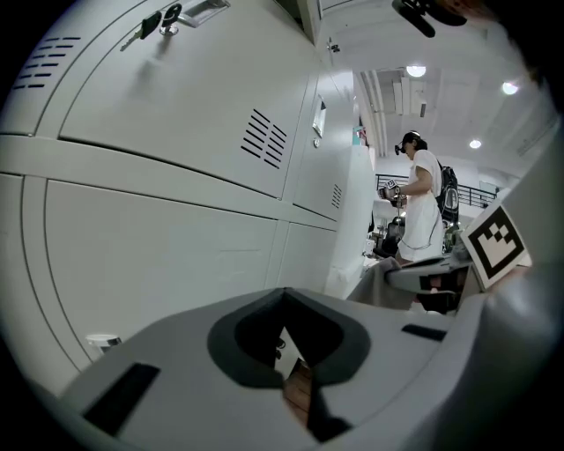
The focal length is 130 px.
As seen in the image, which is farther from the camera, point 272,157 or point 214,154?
point 272,157

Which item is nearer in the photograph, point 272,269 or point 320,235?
point 272,269

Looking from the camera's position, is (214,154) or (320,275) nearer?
(214,154)

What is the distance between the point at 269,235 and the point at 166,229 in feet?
0.413

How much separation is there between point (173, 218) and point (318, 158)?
27.0 cm

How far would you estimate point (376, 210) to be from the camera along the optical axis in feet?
12.363

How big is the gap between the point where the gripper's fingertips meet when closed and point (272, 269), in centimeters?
10.4

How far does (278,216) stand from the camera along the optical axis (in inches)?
7.66

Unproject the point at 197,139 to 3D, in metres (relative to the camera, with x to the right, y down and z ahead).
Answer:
(-0.075, -0.077, 0.094)

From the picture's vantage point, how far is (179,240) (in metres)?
0.101

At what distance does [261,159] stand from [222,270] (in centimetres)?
14.0

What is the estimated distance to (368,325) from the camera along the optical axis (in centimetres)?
5.1

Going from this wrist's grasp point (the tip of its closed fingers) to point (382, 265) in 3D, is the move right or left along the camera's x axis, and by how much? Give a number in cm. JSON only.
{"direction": "right", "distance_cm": 14.7}

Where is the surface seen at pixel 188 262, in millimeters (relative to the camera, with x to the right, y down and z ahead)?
(-90, 36, 109)

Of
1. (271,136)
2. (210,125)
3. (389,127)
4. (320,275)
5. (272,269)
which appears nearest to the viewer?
(210,125)

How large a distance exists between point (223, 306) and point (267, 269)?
0.422 feet

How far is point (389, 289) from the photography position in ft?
0.547

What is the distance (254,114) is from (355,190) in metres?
0.429

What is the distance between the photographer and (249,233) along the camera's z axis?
0.530 feet

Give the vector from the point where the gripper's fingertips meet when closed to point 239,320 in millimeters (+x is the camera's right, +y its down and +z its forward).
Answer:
(-31, -3, -50)

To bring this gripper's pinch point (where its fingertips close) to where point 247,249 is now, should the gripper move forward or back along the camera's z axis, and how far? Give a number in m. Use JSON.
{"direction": "forward", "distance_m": 0.053}

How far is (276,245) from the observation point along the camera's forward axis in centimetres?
20.4

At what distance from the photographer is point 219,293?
0.141m

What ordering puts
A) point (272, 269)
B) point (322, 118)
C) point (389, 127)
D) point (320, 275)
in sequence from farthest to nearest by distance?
point (389, 127)
point (320, 275)
point (322, 118)
point (272, 269)

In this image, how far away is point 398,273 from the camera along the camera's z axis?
14.7cm

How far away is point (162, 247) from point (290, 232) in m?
0.179

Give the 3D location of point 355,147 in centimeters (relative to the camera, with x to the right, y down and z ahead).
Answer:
(28.4, -30.5, 43.6)
